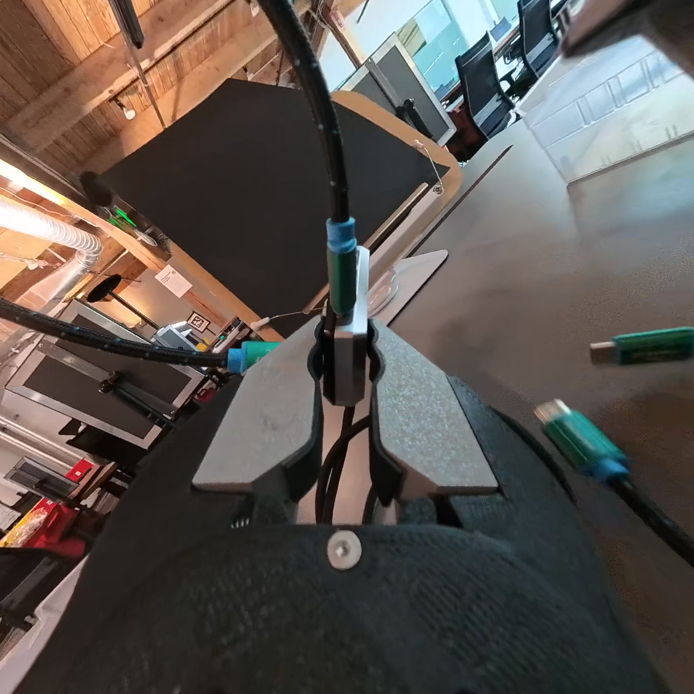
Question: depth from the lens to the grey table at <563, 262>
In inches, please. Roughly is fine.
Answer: about 10 in

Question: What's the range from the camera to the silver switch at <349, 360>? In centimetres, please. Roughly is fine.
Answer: about 12 cm

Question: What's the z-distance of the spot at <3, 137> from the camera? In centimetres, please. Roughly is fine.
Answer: about 259 cm

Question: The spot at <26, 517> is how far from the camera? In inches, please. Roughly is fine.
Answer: about 81 in

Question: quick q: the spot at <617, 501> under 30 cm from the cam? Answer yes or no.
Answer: yes

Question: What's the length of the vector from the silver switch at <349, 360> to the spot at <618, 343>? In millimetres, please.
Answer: about 147 mm

